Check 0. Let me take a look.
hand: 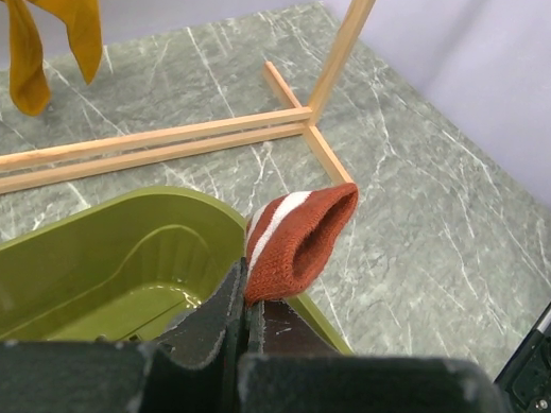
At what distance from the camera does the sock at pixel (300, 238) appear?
11 centimetres

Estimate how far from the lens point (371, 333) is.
49 centimetres

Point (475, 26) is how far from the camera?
72 centimetres

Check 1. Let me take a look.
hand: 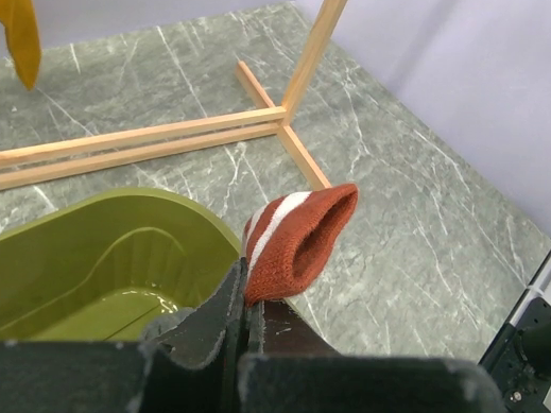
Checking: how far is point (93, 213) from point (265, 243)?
22 centimetres

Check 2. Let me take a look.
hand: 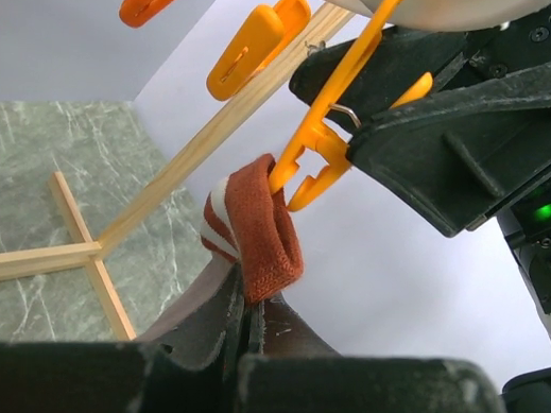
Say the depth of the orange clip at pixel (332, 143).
12 centimetres

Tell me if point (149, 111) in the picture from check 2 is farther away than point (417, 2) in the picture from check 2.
yep

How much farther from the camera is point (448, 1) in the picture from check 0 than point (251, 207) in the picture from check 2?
61 centimetres

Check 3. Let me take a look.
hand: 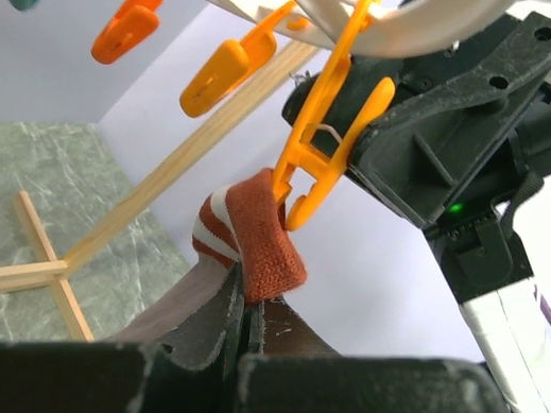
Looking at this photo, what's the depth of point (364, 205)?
75 centimetres

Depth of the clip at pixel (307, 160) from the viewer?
13 centimetres

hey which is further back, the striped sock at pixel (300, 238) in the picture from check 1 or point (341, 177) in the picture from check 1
point (341, 177) in the picture from check 1

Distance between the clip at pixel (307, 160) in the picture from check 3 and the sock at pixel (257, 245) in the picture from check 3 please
3 centimetres

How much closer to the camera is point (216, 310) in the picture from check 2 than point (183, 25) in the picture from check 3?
69 centimetres

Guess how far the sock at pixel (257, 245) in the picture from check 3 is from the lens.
12 centimetres

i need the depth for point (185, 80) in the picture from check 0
64 centimetres

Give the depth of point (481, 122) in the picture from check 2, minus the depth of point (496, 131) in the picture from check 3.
-4 centimetres

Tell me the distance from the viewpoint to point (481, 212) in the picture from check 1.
70 centimetres

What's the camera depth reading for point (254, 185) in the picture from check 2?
13 centimetres

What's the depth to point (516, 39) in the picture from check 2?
16 centimetres

